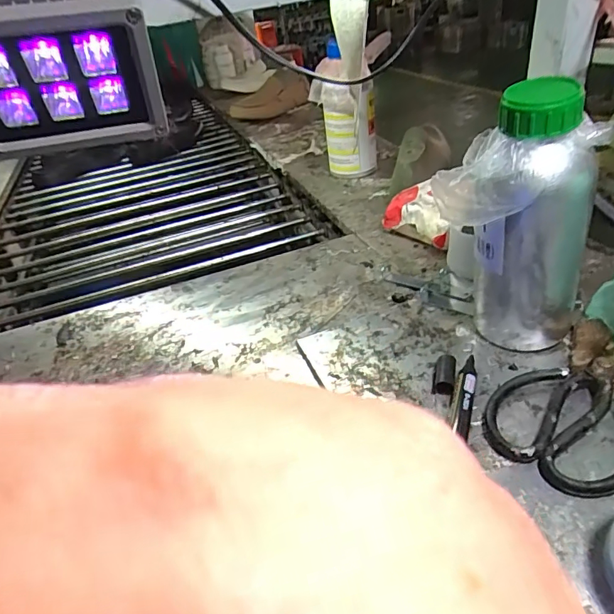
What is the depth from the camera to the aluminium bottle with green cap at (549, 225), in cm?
39.2
